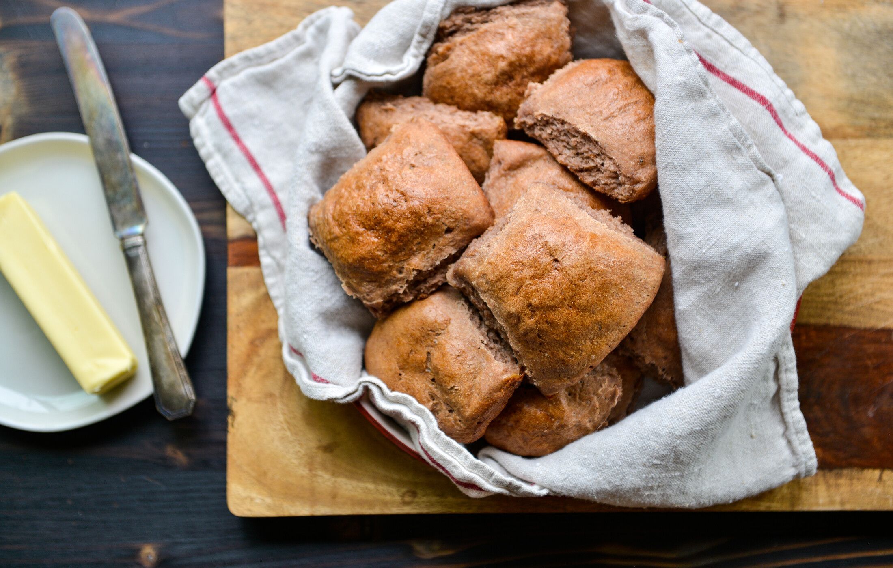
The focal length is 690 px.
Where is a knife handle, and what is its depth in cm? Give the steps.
Location: (159, 335)
Endpoints: (130, 237), (180, 417)
Size in pixels = sqrt((180 - 130)^2 + (417 - 237)^2) = 187 px
Actual size ≈ 9.0 cm
Depth = focal length * actual size / size in pixels = 690 * 9.0 / 187 = 33.2 cm
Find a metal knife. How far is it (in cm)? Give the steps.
Location: (121, 205)
Endpoints: (68, 8), (182, 415)
Size in pixels = sqrt((182 - 68)^2 + (415 - 8)^2) = 423 px
Actual size ≈ 20.5 cm
Depth = focal length * actual size / size in pixels = 690 * 20.5 / 423 = 33.4 cm
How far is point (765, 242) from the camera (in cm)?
27.6
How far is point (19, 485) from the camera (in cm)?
36.2
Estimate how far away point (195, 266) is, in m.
0.34
